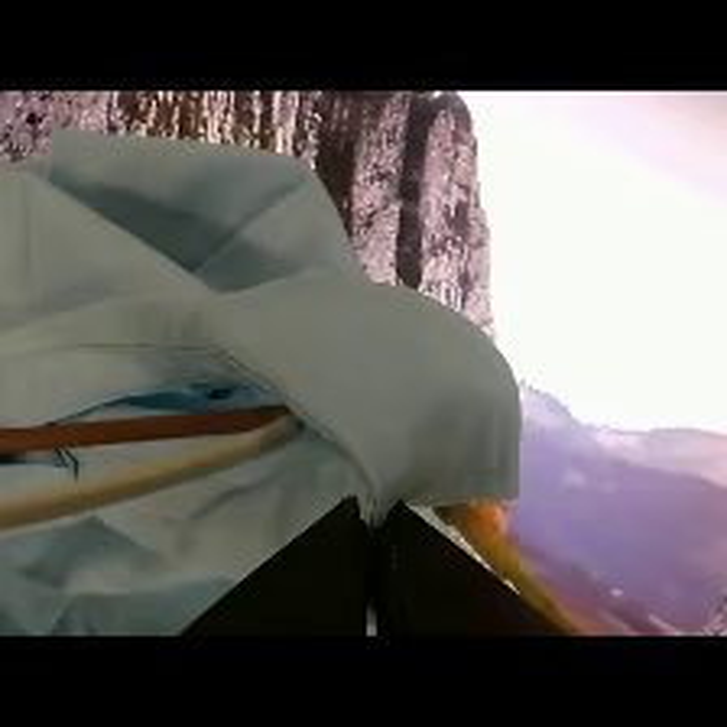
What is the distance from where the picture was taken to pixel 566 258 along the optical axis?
47.1 centimetres

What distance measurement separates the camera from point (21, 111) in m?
0.425

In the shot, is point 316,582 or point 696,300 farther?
point 696,300

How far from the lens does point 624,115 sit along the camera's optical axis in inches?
18.44

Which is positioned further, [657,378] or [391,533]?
[657,378]

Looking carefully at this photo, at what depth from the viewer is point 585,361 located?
46.9 centimetres

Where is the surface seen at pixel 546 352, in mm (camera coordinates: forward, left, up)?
(468, -144, 33)

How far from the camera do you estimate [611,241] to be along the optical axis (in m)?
0.472

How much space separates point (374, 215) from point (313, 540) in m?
0.355

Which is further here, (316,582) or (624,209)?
(624,209)

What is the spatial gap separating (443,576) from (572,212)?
406 millimetres

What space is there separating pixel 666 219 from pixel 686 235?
0.053 ft

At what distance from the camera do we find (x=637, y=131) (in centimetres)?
46.9

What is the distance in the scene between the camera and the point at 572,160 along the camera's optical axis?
46.6 cm

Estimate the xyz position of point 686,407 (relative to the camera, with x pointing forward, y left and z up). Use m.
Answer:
(0.467, -0.231, -0.002)

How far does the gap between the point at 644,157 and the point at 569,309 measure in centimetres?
10.6

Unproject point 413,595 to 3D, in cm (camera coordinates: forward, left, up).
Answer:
(11.7, -1.5, -3.0)

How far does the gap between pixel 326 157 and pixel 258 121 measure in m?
0.046

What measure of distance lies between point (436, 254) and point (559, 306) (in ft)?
0.280

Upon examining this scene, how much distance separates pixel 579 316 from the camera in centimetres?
47.1

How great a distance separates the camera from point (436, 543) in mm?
135
